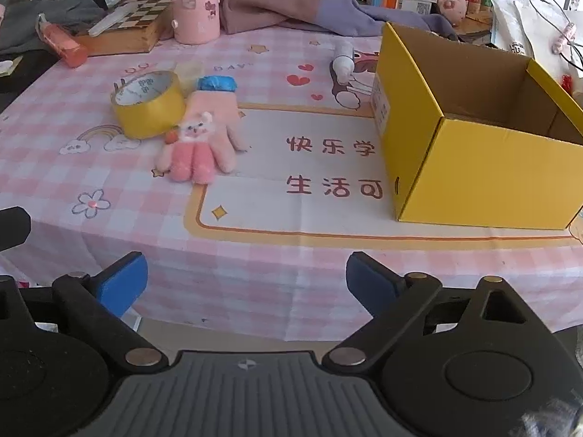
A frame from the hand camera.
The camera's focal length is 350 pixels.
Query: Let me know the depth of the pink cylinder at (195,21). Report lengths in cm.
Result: Around 54.8 centimetres.
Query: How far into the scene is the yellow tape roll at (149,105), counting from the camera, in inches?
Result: Around 13.8 inches.
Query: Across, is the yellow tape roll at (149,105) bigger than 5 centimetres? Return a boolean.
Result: True
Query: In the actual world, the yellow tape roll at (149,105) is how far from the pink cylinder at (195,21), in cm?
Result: Around 27.3 centimetres.
